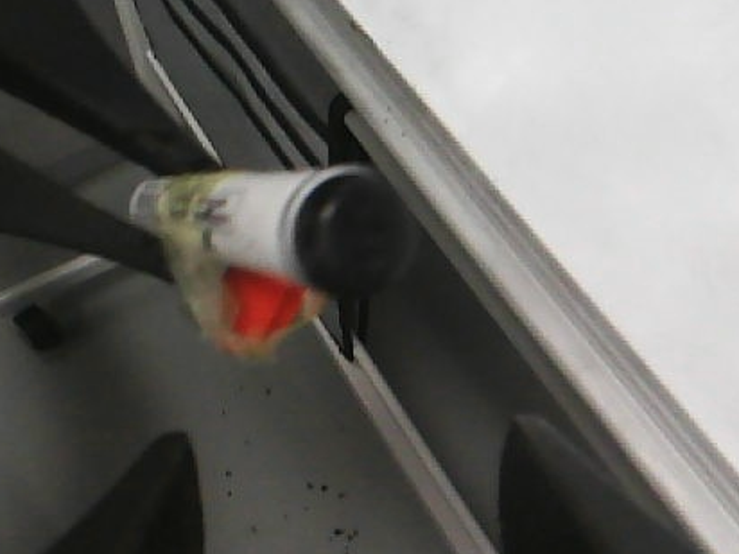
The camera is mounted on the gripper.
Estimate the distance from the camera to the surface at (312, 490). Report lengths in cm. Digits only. 113.9
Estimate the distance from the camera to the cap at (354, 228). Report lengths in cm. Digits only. 10.0
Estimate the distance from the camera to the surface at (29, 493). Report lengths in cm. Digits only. 115.1
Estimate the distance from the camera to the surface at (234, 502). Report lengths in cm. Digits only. 113.9
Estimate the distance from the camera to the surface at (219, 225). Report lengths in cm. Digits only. 12.8
